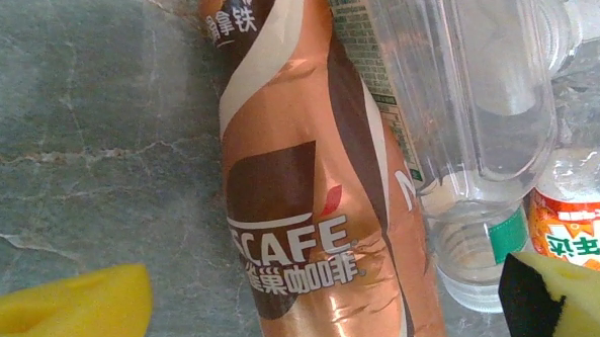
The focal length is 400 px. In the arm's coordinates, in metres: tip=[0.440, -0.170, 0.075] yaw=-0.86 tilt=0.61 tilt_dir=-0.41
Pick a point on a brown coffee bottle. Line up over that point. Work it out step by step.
Brown coffee bottle: pixel (303, 216)
Where the gripper would land: (313, 264)
Error right in the picture ≈ -0.001 m
Error up in the picture ≈ 0.011 m
Picture right, in the arm's axes = (cos(yaw), sin(yaw)) = (cos(-0.86), sin(-0.86)) = (0.652, -0.758)
Picture up, in the arm's axes = (-sin(yaw), cos(yaw)) = (0.758, 0.652)
Move = error right · picture right + error up · picture up = -0.001 · (0.652, -0.758) + 0.011 · (0.758, 0.652) = (0.008, 0.008) m
New position = tip + move = (0.440, -0.170) + (0.008, 0.008) = (0.448, -0.162) m
Length of the move = √(0.008² + 0.008²) = 0.011 m
Already lined up (within 0.02 m)? 0.011 < 0.02, so yes
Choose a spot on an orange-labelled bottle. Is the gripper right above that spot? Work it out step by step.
Orange-labelled bottle: pixel (592, 231)
Where the gripper would land: (313, 264)
Error right in the picture ≈ 0.157 m
Error up in the picture ≈ -0.036 m (as if seen from straight overhead; perspective puts the point's pixel above the landing spot)
Picture right, in the arm's axes = (cos(yaw), sin(yaw)) = (cos(-0.86), sin(-0.86)) = (0.652, -0.758)
Picture up, in the arm's axes = (-sin(yaw), cos(yaw)) = (0.758, 0.652)
Move = error right · picture right + error up · picture up = 0.157 · (0.652, -0.758) + (-0.036) · (0.758, 0.652) = (0.075, -0.142) m
New position = tip + move = (0.440, -0.170) + (0.075, -0.142) = (0.515, -0.312) m
Length of the move = √(0.075² + (-0.142)²) = 0.161 m
Lined up (within 0.02 m)? 0.161 ≥ 0.02, so no
